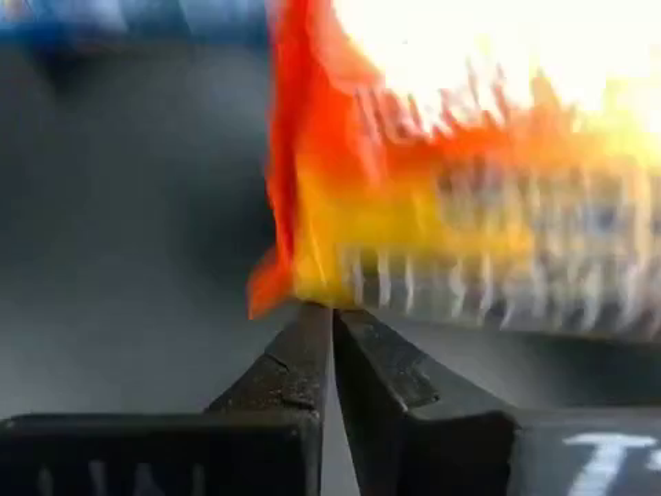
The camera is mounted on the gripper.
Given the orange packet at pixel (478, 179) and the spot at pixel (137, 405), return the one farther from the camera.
The spot at pixel (137, 405).
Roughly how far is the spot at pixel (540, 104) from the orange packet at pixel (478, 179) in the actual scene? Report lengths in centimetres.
1.7 centimetres.
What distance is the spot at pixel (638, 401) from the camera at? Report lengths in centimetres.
12.1 centimetres.
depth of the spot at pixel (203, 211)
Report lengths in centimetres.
12.1 centimetres.
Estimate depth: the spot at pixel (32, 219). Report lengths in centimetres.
12.6 centimetres.
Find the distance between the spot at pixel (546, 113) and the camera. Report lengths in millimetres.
80 millimetres.
